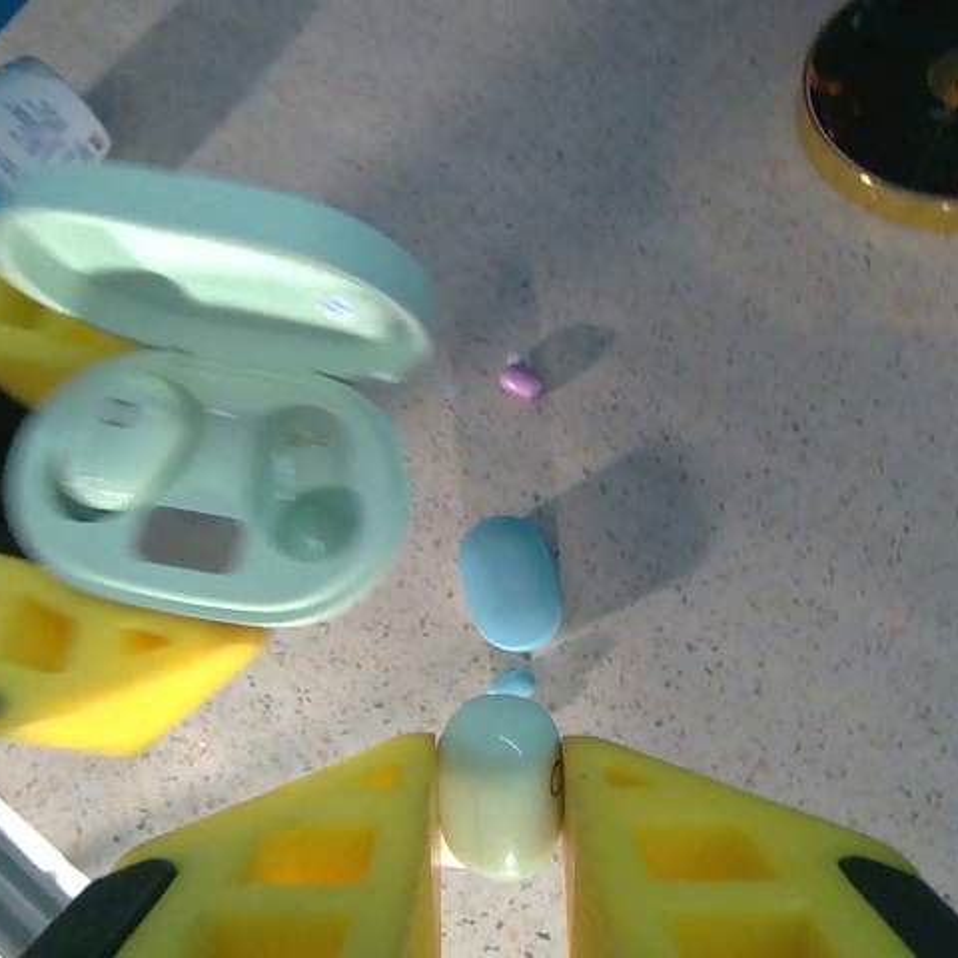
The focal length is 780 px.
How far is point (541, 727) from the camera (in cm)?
8.8
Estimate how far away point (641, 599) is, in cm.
34.7
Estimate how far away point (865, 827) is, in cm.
30.3
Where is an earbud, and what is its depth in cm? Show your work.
Location: (130, 440)
Edge pixels: (79, 502), (173, 385)
Size in pixels = √((173 - 79)² + (502 - 385)²) = 150 px
Physical size ≈ 2.2 cm
Depth = focal length · physical size / size in pixels = 780 · 2.2 / 150 = 11.4 cm
